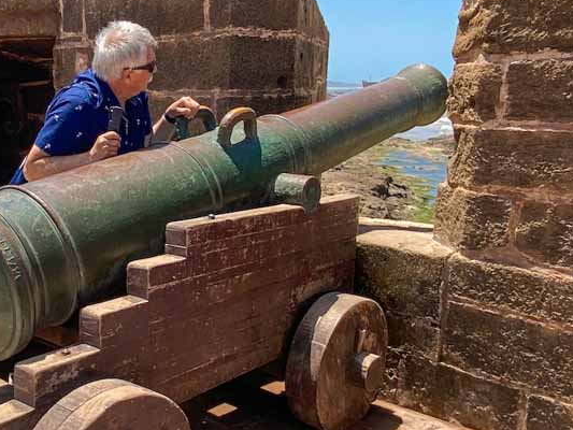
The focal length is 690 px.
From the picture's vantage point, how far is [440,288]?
346 centimetres

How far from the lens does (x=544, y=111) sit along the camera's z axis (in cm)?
307

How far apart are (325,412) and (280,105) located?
2.40 m

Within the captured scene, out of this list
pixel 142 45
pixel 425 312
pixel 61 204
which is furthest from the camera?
pixel 425 312

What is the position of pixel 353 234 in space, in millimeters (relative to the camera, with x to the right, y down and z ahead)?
(332, 104, 3527)

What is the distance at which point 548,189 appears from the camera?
3097 mm

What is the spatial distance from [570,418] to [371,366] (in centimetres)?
88

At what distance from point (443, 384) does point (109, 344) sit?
191 cm

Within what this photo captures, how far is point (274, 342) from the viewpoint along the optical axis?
119 inches

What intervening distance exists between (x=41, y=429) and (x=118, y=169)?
3.44 feet

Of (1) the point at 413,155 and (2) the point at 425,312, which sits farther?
(1) the point at 413,155

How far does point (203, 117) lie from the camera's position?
3293 mm

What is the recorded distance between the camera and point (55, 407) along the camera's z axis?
76.5 inches

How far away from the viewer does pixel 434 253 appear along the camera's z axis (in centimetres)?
347

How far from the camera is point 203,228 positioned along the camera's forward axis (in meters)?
2.52

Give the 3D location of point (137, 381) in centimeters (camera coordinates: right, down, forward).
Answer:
(-52, 57, 231)

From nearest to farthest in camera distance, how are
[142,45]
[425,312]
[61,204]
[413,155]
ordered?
1. [61,204]
2. [142,45]
3. [425,312]
4. [413,155]

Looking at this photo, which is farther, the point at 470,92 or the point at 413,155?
the point at 413,155

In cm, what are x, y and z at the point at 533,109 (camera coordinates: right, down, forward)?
(105, -44, 310)

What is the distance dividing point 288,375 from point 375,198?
34.9ft

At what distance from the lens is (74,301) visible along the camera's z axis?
232cm

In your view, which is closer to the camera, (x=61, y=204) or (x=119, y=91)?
(x=61, y=204)

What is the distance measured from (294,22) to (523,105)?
2.00 m
